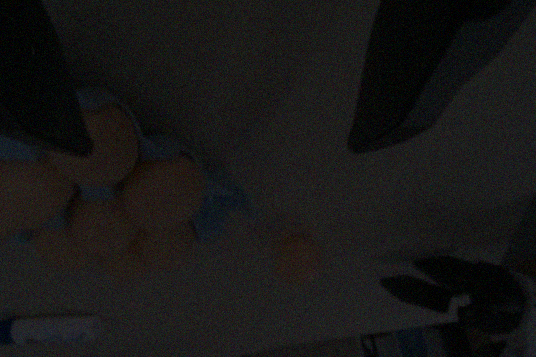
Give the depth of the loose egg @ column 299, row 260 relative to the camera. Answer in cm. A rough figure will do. 32
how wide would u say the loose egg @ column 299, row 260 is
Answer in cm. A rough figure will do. 4
